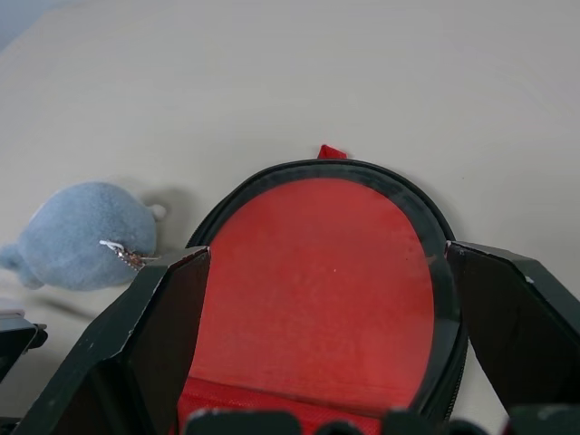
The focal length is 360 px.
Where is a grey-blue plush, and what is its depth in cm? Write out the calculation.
Pixel: (59, 253)
Endpoints: (77, 185), (77, 290)
Size in pixels = 290 - 185 = 105 px
Physical size ≈ 7.1 cm
Depth = focal length × physical size / size in pixels = 360 × 7.1 / 105 = 24.3 cm
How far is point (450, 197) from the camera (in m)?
0.222
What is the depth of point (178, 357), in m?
0.075
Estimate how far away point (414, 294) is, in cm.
19.1
